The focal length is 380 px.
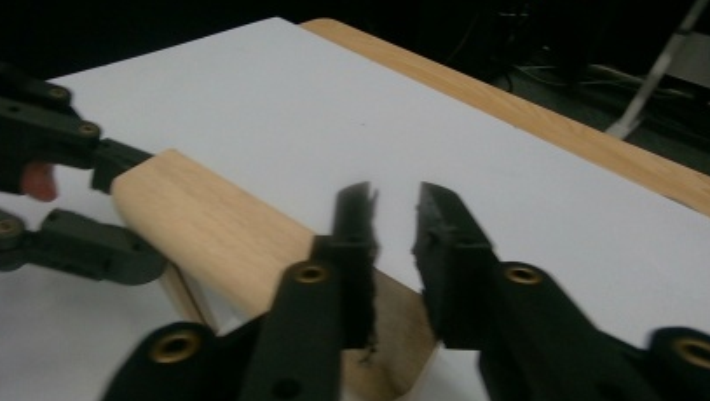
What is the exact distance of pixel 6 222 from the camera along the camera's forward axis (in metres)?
0.12

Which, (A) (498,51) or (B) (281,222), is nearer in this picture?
(B) (281,222)

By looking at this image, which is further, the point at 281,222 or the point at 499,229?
the point at 499,229

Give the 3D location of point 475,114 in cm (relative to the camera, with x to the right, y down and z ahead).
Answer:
(12.6, -9.1, 39.5)

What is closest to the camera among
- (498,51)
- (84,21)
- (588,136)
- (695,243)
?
(695,243)

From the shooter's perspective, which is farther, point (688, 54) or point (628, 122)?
point (628, 122)

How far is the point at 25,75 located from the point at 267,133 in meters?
0.21

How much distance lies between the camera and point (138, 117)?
14.60 inches

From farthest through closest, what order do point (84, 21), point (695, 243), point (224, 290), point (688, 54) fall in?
point (688, 54) → point (84, 21) → point (695, 243) → point (224, 290)

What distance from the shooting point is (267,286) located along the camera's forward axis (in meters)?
0.11

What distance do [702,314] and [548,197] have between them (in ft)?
0.39

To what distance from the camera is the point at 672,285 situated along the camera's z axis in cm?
25.1

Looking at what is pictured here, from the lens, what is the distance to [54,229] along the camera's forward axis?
12.2cm

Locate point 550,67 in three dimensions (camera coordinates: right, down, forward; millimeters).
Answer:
(941, -643, 1806)

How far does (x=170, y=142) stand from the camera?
0.34 meters

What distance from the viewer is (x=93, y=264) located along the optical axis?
0.430ft

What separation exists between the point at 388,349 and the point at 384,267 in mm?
172

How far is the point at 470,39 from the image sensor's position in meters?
1.42

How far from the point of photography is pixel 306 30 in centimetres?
54.0

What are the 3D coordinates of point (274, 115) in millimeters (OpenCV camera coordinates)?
(-81, -85, 382)

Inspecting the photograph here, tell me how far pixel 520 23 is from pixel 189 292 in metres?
1.88

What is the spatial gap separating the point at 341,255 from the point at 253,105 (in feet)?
1.16

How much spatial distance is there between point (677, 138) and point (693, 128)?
0.12 metres
